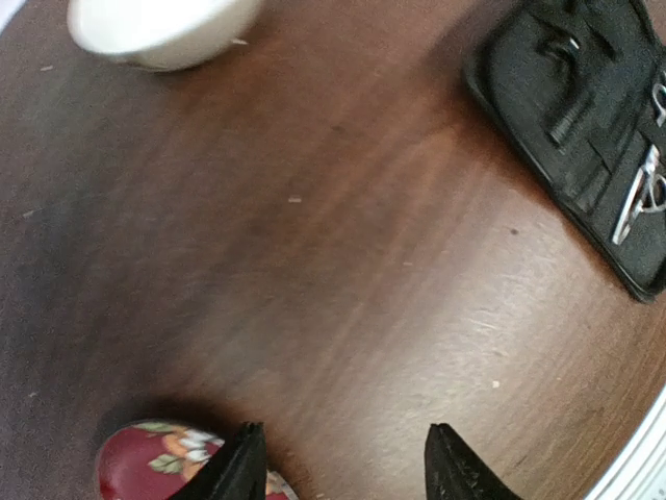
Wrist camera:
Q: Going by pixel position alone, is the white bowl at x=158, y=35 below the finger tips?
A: No.
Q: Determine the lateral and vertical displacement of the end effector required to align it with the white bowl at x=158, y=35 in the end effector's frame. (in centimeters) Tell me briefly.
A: You'd move 8.8 cm to the left and 13.1 cm up.
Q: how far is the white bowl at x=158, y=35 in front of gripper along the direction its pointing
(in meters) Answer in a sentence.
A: The axial distance from the jaws to the white bowl at x=158, y=35 is 0.094 m.
